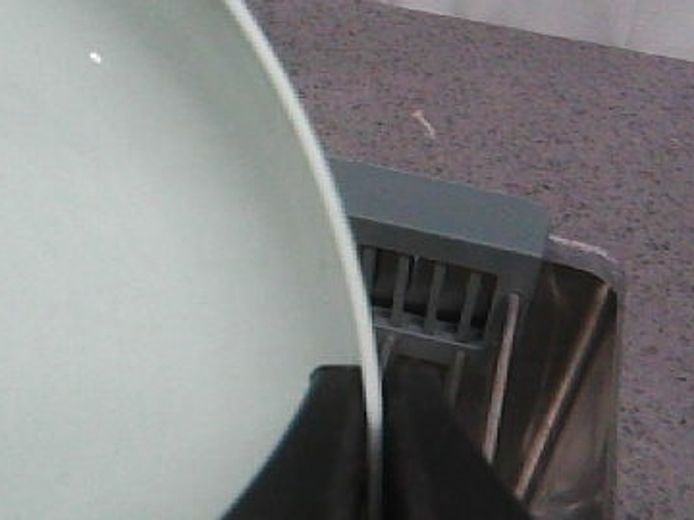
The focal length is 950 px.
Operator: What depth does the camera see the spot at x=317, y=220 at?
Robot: ~123 millimeters
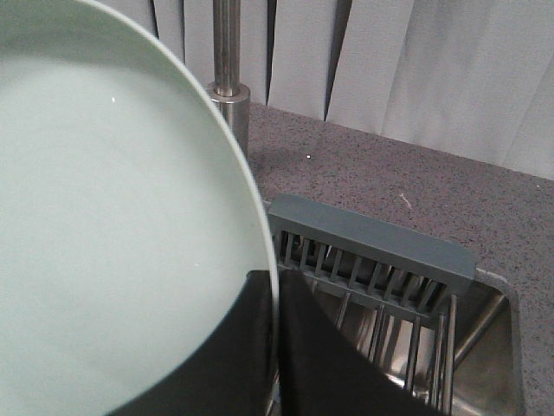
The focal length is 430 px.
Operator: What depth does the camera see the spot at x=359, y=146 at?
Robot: ~500 millimeters
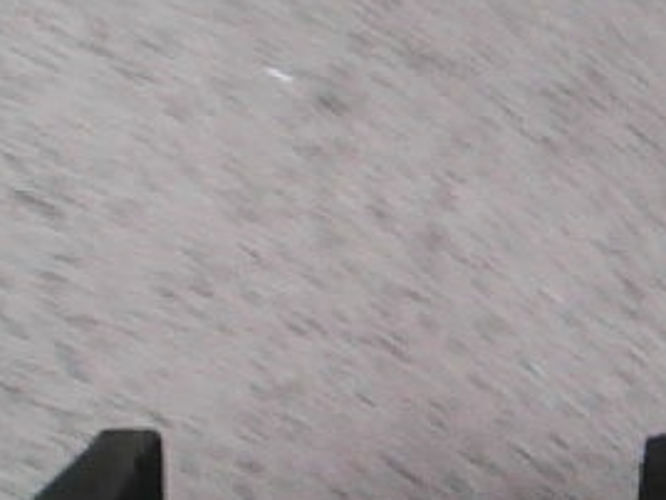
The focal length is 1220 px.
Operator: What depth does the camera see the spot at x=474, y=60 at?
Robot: ~254 millimeters
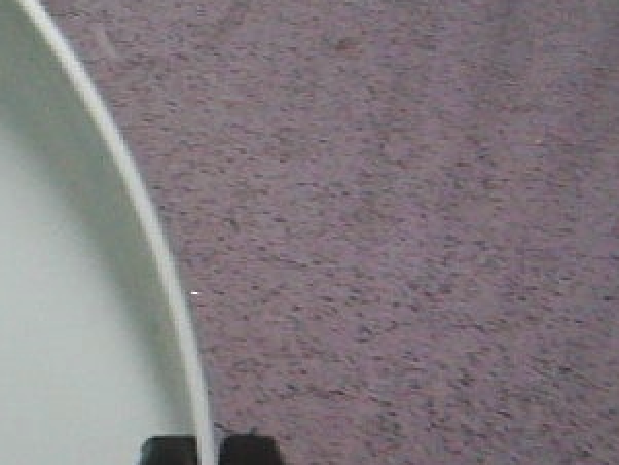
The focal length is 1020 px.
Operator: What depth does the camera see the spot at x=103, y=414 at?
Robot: ~135 millimeters
